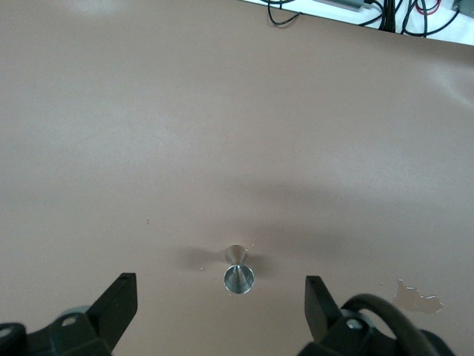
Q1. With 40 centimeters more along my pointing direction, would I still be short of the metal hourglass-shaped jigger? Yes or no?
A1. no

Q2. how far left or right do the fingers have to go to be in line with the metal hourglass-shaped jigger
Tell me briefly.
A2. That's 1.0 centimeters to the right.

